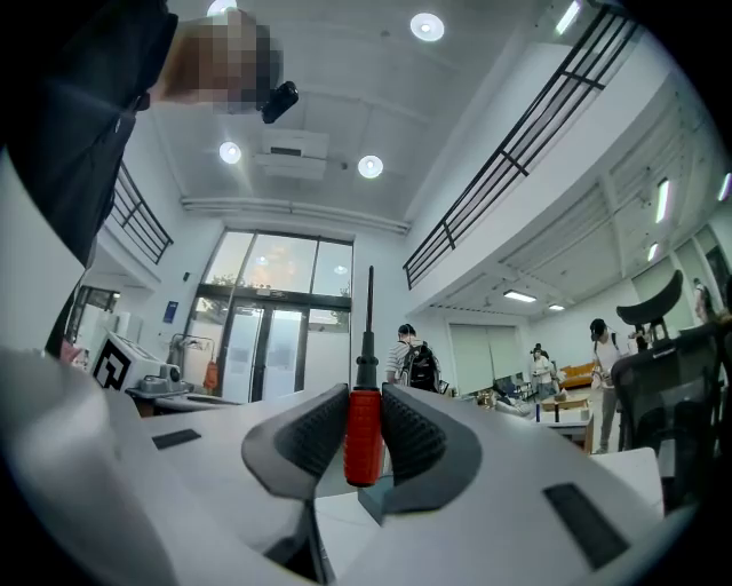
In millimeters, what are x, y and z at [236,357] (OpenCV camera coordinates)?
(-2501, 1195, 2782)

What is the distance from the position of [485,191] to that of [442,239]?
45.70 inches

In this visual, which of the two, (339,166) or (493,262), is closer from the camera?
(493,262)

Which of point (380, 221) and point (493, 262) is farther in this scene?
point (380, 221)

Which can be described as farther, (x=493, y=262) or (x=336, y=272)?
(x=336, y=272)

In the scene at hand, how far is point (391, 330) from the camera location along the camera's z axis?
3663 millimetres

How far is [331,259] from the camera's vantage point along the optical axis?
4238mm

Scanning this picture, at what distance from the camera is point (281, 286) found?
11.839 ft

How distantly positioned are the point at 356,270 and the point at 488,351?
4.638 m

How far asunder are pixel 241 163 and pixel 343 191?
2.741 m

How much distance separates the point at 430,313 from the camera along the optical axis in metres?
4.101

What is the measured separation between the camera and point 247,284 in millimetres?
3404

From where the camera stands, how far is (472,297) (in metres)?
3.516

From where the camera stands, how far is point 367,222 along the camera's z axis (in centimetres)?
437.2

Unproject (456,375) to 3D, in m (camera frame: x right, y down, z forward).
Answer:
(2.303, 2.016, 3.825)

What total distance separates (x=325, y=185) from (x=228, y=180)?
8.648 feet

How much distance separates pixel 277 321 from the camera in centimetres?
331.7
